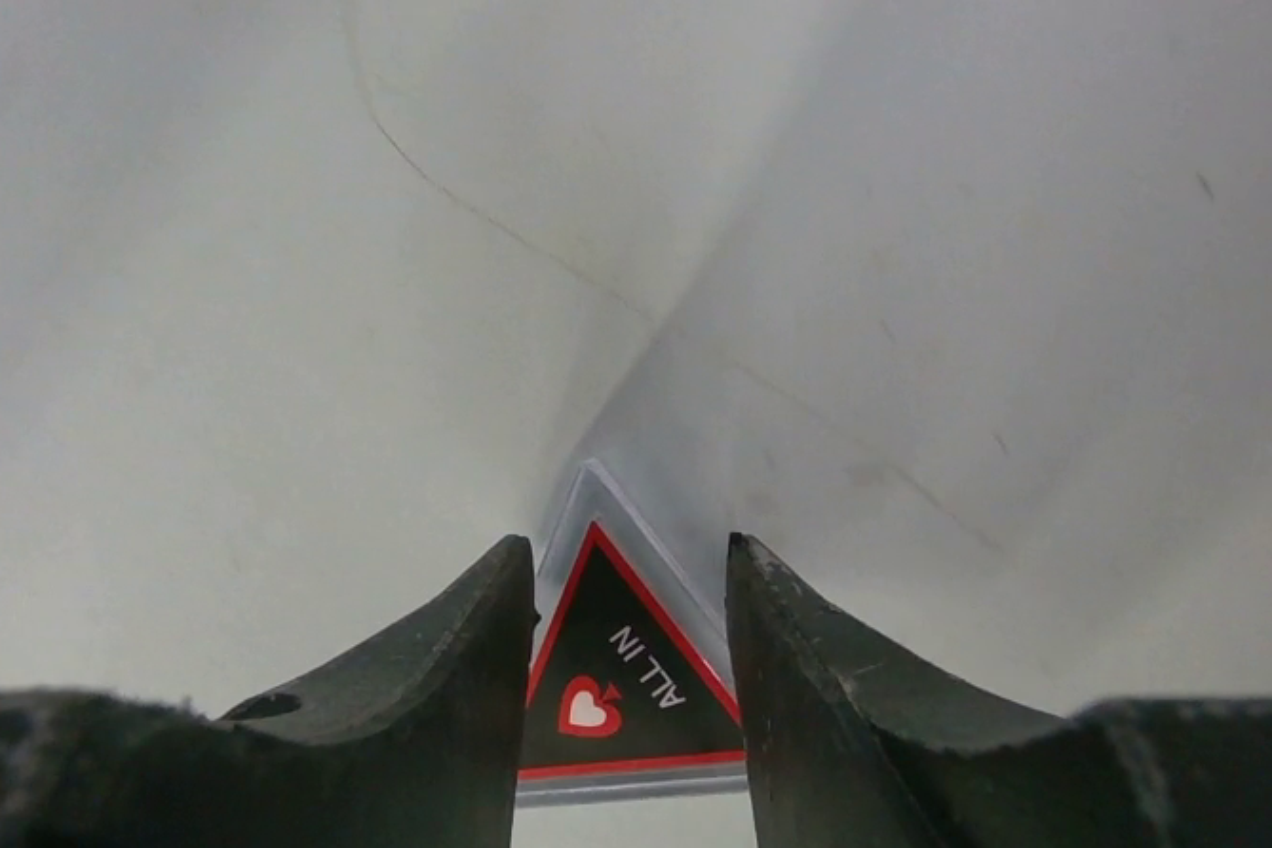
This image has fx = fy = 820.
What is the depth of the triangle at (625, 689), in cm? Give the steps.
Real span ≈ 4.3 cm
Edges: (614, 546), (632, 772)
Apparent span = sqrt((632 - 614)^2 + (772 - 546)^2) = 227 px
Distance = focal length * real span / apparent span = 820 * 4.3 / 227 = 15.5 cm
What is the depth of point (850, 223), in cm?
14.3
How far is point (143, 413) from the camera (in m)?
0.162
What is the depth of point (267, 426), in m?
0.159
